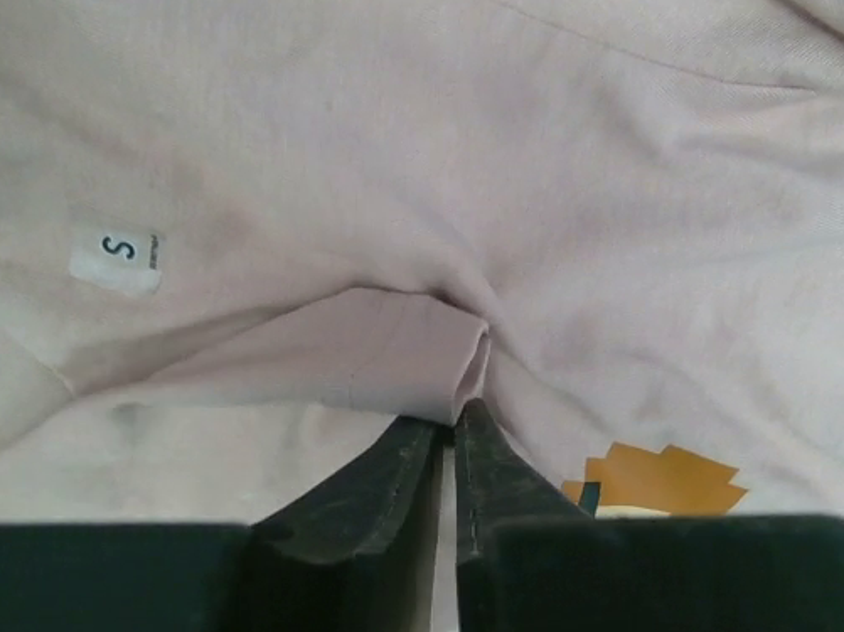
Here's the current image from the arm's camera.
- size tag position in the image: (118, 257)
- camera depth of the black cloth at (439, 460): can't see any black cloth
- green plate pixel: not in frame
